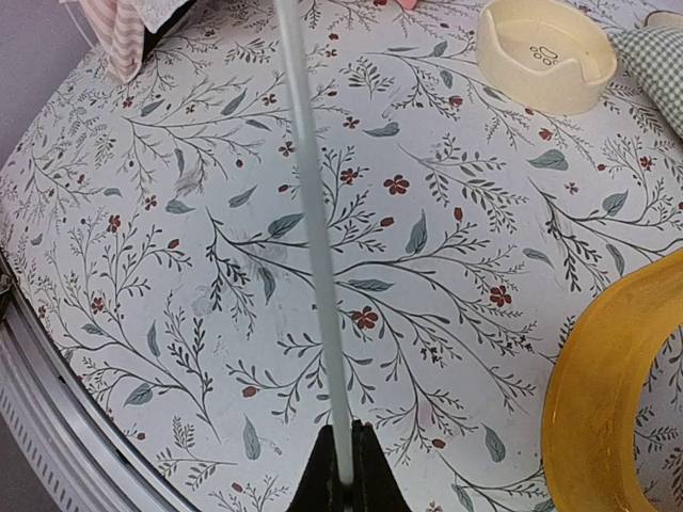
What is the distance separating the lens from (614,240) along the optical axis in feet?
0.69

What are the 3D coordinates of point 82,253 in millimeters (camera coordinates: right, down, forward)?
(-252, -1, 290)

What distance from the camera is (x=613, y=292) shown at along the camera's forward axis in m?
0.20

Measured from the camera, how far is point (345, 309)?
231 mm

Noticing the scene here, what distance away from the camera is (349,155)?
0.27 metres

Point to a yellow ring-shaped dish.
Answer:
(608,396)

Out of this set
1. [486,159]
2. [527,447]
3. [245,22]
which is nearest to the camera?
[527,447]

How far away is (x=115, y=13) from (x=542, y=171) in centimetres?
45.6

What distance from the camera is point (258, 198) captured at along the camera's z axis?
0.27m

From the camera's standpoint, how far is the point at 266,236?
258mm

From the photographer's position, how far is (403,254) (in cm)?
23.6

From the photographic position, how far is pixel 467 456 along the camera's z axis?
0.620ft

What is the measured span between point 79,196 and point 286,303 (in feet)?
0.90

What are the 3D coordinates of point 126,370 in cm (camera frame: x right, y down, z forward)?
(-17.3, 9.3, 24.4)

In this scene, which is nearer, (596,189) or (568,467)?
(568,467)

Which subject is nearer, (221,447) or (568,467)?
(568,467)

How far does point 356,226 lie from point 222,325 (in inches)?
4.60

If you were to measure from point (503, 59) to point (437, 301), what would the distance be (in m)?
0.19
